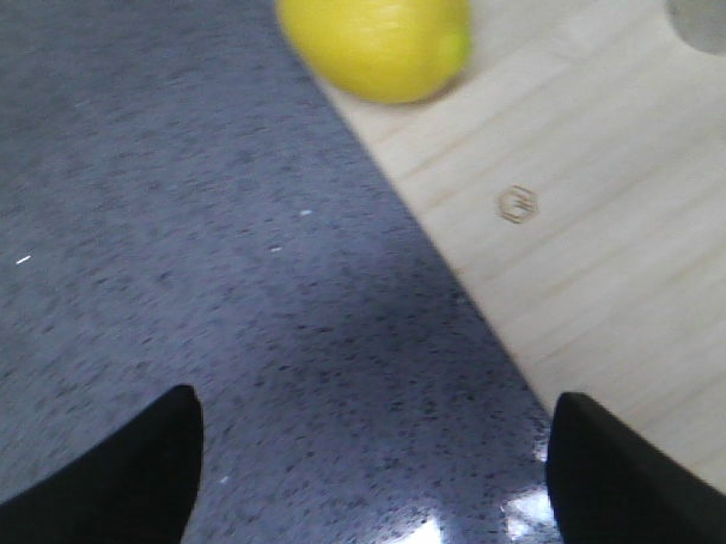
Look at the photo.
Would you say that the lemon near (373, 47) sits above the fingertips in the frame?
Yes.

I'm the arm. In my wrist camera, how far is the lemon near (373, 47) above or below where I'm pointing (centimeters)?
Up by 7.0 centimeters.

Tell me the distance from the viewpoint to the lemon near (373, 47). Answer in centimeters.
Roughly 22.6 centimeters.

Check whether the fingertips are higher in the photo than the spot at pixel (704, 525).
Yes.

